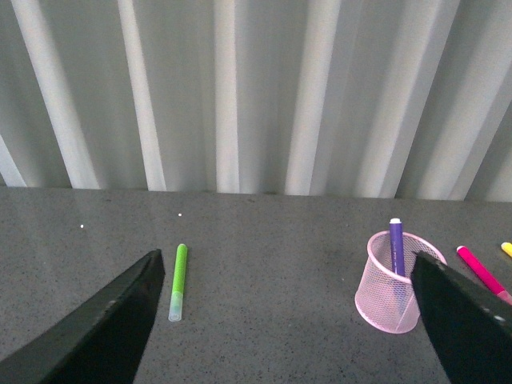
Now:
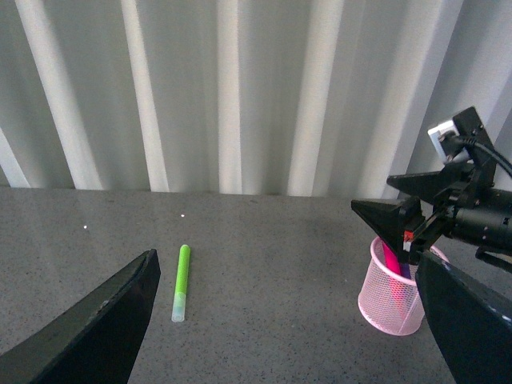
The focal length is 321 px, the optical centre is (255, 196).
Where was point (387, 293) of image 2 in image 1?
[384, 291]
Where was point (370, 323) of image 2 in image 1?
[366, 322]
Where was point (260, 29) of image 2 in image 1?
[257, 27]
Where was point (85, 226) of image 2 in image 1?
[81, 226]
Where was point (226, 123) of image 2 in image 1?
[223, 122]
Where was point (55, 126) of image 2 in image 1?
[52, 125]
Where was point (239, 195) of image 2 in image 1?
[236, 194]
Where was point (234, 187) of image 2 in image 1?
[232, 186]
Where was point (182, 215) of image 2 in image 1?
[179, 214]
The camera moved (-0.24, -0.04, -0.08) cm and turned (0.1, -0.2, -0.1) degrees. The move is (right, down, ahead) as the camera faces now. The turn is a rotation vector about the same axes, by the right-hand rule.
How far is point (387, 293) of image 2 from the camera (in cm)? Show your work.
In image 1: (384, 291)
Lens distortion: small
With the camera's turn undone = (384, 291) rotated by (-0.1, 0.2, 0.1) degrees = (385, 292)
Shift in x = 385 − 387 = -2 px, too small to triangulate
Estimated depth ≈ 36.8 cm
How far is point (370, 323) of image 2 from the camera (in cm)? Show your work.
In image 1: (366, 322)
Lens distortion: small
With the camera's turn undone = (366, 322) rotated by (-0.1, 0.2, 0.1) degrees = (367, 323)
Shift in x = 367 − 370 = -3 px, too small to triangulate
Estimated depth ≈ 40.7 cm
